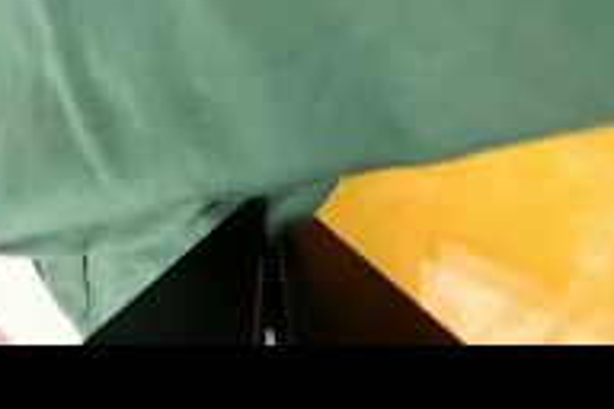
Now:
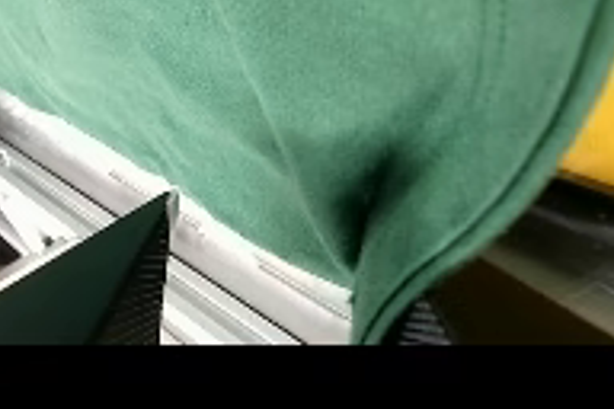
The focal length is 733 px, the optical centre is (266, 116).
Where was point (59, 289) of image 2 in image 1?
on the gripper
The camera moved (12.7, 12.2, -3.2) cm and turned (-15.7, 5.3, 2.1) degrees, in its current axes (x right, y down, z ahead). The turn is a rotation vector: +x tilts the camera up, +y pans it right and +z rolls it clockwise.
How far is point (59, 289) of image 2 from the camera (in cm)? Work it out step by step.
Match in image 1: it moves with the camera, so can't triangulate
Estimated depth ≈ 15.4 cm
